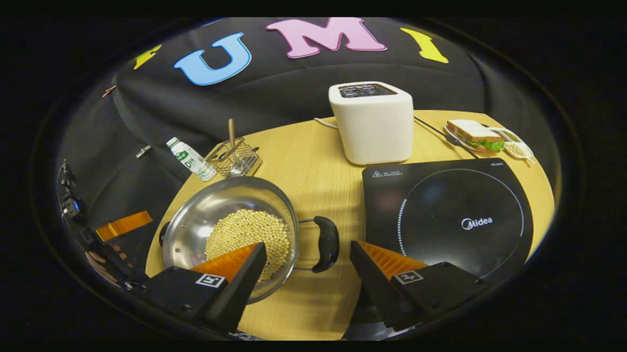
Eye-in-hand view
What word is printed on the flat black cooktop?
The word "Midea" is printed on it in light lettering.

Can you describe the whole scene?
A wide, rounded camera view looks over a light wooden table, with a metal pan of small pale yellow pieces on the left and a flat black cooktop on the right. A white appliance stands towards the back, with a bottle and a wire holder to its left and what looks like a sandwich to its right. Behind the table is a dark cloth with large colourful letters, and two gripper jaws reach in from the bottom.

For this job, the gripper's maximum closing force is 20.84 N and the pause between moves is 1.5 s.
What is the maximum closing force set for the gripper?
The maximum closing force is set to 20.84 N.

Estimate depth: the point at (344, 242). I need it in centimeters. Round it.
around 19 cm

How far does the camera sit from the bottle @ (193, 159) in centimeters? Round it.
around 33 cm

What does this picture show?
It shows a gripper's two jaws over a wooden table that holds a metal pan of small pale yellow pieces, a black cooktop and a white appliance.

Between the bottle @ (193, 159) and the white toaster @ (373, 121), how far is it in centimeters? Round it.
around 43 cm

How far from the point at (344, 242) is the worktop @ (310, 168) in centimeters? Round it.
around 18 cm

